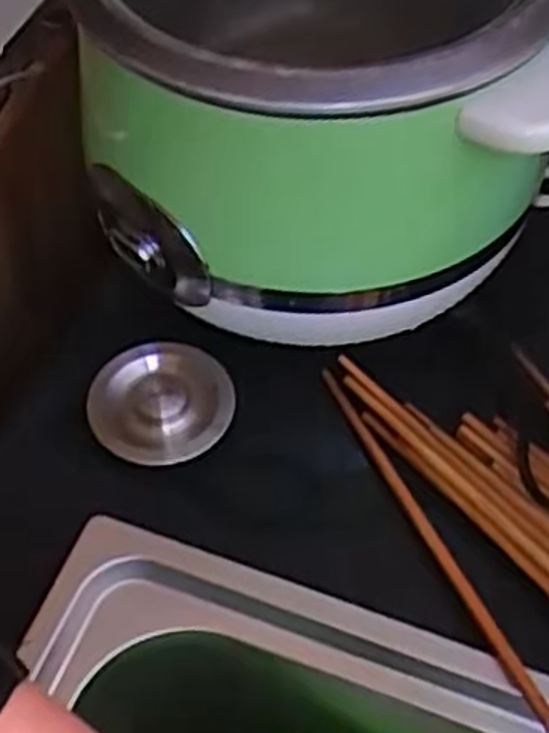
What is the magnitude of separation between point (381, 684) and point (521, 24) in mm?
322

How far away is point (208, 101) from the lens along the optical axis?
448mm

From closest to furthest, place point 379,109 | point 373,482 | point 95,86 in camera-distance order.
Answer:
point 379,109 < point 95,86 < point 373,482

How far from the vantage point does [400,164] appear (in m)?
0.474

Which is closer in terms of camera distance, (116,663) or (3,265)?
(116,663)

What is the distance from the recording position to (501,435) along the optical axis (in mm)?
551

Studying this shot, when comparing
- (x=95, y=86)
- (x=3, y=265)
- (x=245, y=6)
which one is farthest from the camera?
(x=3, y=265)

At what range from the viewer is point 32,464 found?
69.0 cm

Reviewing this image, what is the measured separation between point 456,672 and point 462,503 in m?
0.091

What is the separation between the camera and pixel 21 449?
2.233 feet

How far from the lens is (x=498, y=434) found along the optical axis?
55.2 cm

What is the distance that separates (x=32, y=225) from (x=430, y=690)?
1.687 feet

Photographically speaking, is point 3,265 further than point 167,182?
Yes

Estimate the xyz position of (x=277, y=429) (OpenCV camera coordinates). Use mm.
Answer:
(2, 41, 643)

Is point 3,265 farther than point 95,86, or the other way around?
point 3,265

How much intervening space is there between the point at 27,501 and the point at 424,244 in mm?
362

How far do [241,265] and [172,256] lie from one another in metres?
0.040

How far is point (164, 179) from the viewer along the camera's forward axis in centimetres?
52.9

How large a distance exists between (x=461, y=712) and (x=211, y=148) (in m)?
0.305

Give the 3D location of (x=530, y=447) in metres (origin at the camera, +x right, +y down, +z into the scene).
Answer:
(0.140, 0.045, 0.547)

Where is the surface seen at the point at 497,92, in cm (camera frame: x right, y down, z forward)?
(10.0, -12.4, 45.1)

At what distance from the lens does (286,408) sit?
2.061 ft

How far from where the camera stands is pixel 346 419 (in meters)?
0.610
